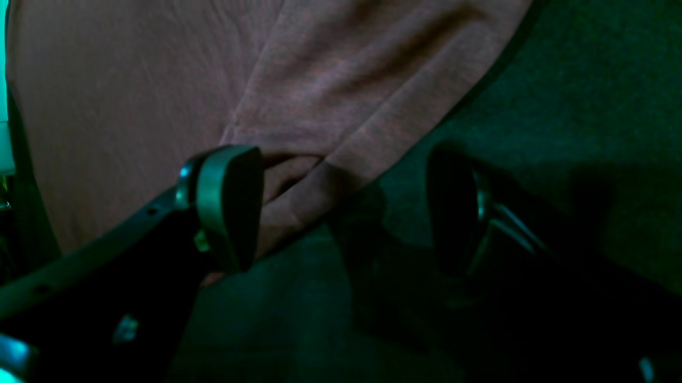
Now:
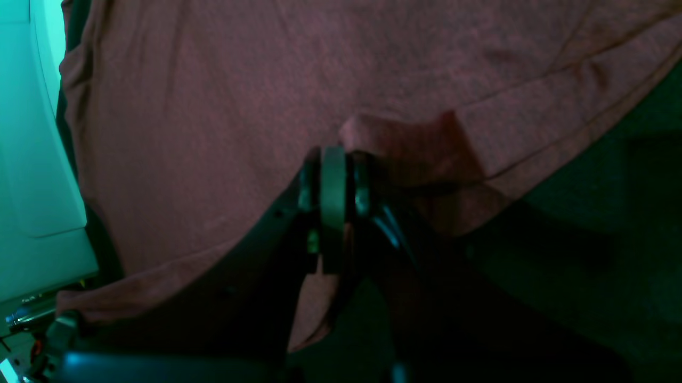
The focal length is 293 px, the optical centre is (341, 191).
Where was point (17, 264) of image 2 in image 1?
out of view
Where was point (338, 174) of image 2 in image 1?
moved
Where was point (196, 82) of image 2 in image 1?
out of view
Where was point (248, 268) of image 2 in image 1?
on the gripper
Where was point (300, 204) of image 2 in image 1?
on the gripper
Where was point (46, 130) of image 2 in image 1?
out of view
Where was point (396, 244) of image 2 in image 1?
on the gripper
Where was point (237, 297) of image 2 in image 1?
on the gripper
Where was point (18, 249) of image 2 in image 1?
out of view
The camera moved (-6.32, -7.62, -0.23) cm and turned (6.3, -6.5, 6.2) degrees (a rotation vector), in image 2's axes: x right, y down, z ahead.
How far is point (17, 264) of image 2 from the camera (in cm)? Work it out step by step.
Same point in image 1: out of view, so can't triangulate
Depth ≈ 50.9 cm
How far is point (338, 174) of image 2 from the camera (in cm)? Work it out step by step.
Same point in image 1: it moved, so can't triangulate
Depth ≈ 9.5 cm
